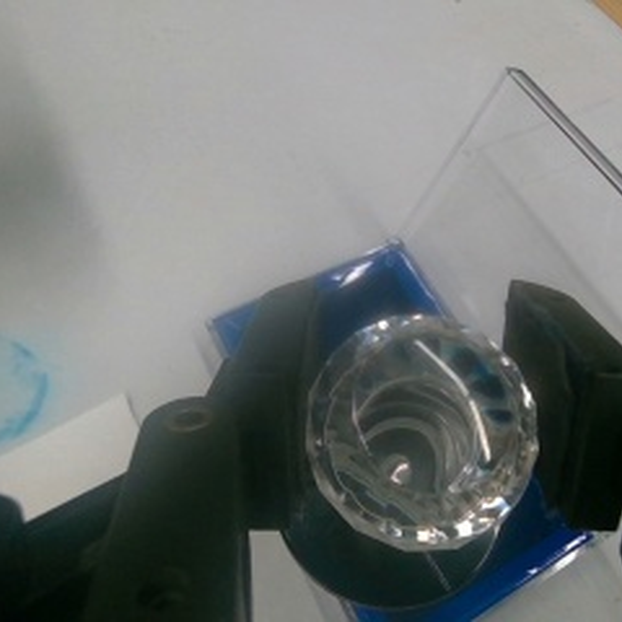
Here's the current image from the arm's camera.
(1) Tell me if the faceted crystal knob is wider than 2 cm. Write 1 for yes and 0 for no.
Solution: 1
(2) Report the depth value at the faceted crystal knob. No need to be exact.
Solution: Approximately 8 cm.
